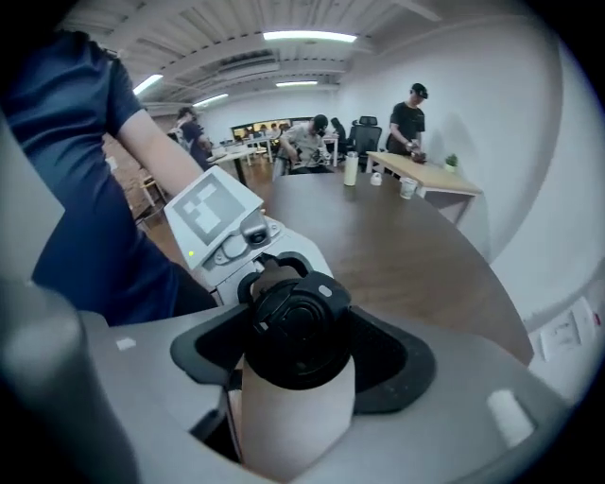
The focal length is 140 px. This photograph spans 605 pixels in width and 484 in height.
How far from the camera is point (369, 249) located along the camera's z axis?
0.387 meters

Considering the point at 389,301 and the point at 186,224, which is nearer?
the point at 186,224

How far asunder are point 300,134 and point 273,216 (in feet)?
4.389

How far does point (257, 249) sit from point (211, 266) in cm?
5.4

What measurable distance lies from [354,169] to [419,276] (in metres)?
0.549

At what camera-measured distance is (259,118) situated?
3760 mm

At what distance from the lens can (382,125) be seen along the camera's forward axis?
203.2cm

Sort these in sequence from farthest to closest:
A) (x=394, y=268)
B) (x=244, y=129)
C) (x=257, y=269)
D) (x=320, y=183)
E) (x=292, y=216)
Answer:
(x=244, y=129) → (x=320, y=183) → (x=292, y=216) → (x=394, y=268) → (x=257, y=269)

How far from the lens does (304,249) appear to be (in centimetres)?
16.4

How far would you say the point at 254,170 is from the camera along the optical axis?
3.533 meters

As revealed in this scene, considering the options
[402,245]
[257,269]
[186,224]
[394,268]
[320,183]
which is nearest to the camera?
[186,224]

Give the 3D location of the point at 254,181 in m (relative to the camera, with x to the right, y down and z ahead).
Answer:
(-1.017, -1.207, 2.902)

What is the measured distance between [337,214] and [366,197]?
21.0cm

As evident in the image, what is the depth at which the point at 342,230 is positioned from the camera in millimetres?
450

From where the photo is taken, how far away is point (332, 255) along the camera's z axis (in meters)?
0.377

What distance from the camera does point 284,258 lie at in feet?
0.524

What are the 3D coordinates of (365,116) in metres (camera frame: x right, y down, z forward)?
(1.074, -2.024, 1.837)

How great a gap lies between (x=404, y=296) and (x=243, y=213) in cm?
36.4

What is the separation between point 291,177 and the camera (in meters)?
0.819

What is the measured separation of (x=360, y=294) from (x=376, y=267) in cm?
9.5

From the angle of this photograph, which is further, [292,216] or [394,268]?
[292,216]

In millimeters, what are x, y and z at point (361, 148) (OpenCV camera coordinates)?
(1057, -1552, 2148)
